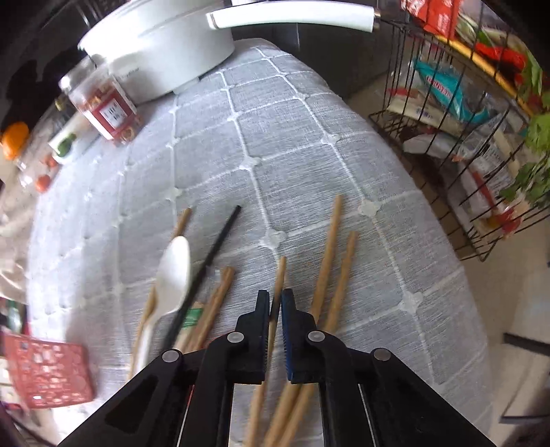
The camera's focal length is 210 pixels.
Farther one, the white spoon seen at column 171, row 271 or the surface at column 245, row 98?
the surface at column 245, row 98
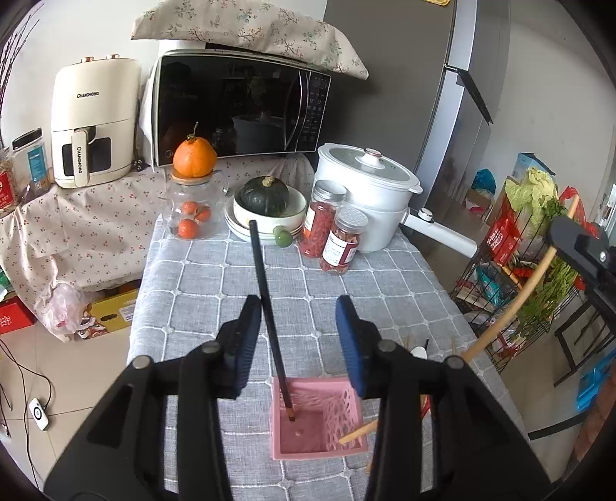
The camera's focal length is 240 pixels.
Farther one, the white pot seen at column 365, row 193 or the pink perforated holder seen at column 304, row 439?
the white pot
